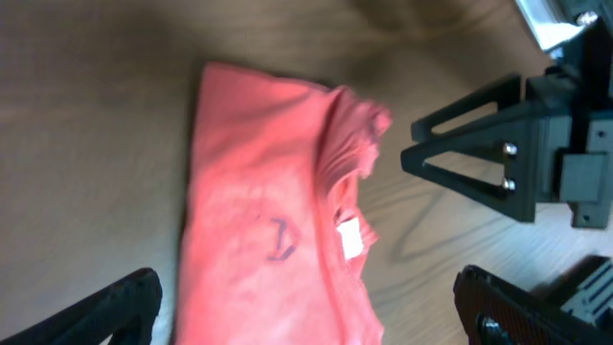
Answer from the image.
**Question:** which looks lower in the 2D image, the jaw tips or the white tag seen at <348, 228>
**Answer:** the jaw tips

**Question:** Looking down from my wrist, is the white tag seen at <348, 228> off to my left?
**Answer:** no

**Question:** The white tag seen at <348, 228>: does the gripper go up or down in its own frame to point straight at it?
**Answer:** down

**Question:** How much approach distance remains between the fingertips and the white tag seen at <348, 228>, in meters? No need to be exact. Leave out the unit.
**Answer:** 0.17

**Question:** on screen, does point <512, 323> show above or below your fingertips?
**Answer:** below

